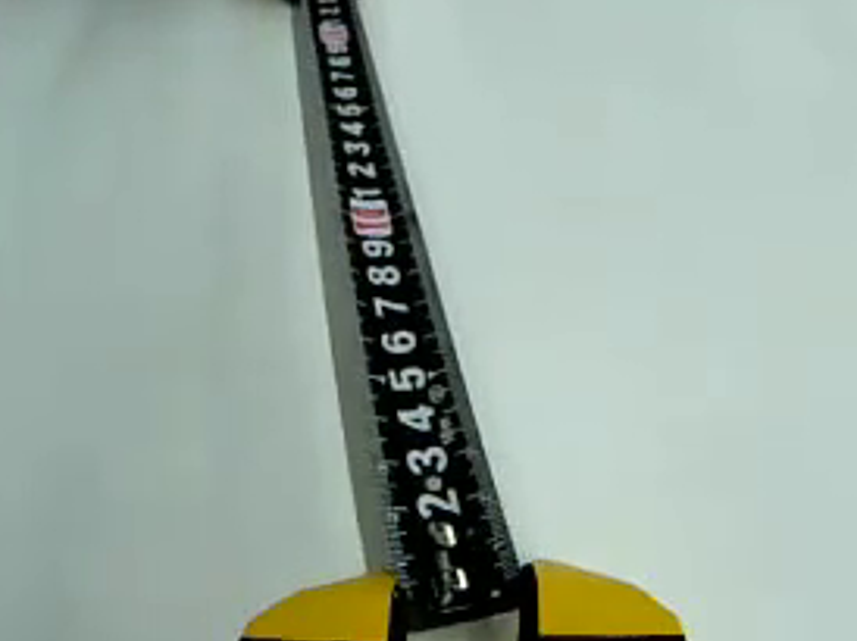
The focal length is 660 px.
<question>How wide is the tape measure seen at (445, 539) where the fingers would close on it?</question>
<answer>roughly 2.7 cm</answer>
